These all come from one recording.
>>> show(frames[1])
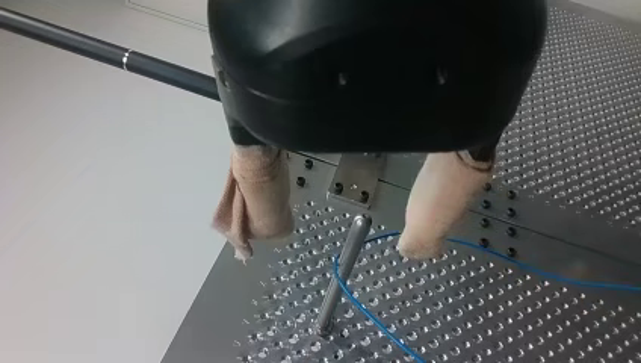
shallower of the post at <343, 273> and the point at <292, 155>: The post at <343, 273>.
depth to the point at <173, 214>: 49.2in.
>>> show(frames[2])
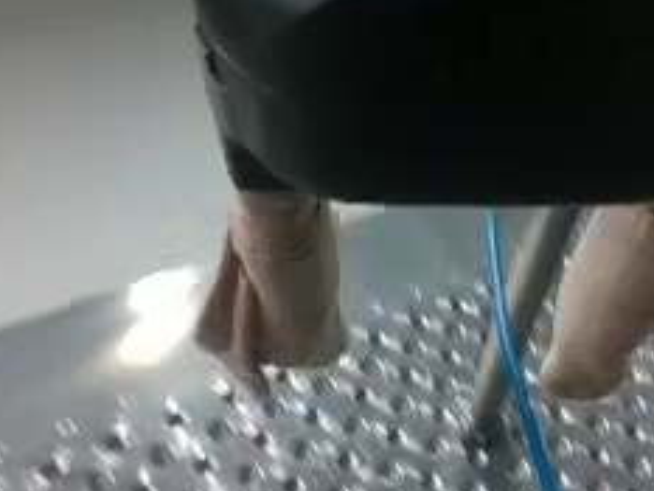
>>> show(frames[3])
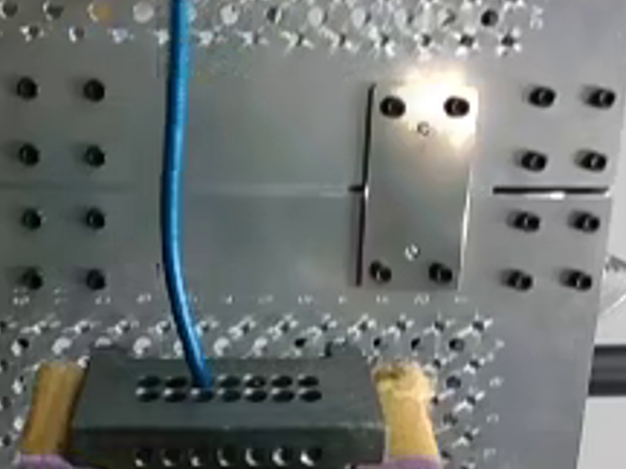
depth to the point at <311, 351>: 17.4in.
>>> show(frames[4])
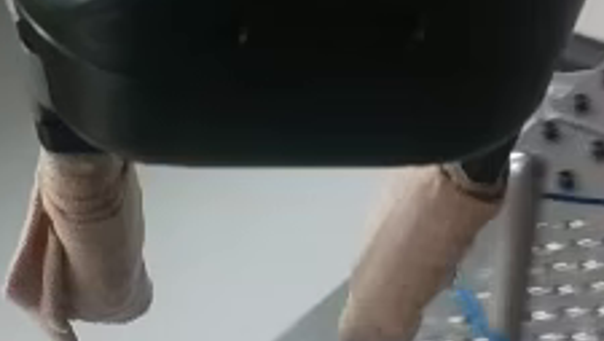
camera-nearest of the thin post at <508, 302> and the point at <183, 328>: The thin post at <508, 302>.
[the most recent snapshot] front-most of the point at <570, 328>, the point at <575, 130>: The point at <570, 328>.
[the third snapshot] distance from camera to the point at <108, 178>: 15.9in.
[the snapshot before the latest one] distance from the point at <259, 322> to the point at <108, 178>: 4.1in.
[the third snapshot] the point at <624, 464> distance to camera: 20.9in.
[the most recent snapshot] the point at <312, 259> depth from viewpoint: 54.0in.
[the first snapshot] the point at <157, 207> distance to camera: 49.4in.
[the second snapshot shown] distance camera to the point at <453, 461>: 11.1in.
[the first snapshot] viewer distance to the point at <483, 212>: 21.0in.
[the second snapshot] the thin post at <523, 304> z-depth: 9.8in.
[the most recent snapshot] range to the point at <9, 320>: 53.0in.
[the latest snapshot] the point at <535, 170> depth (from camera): 9.2in.
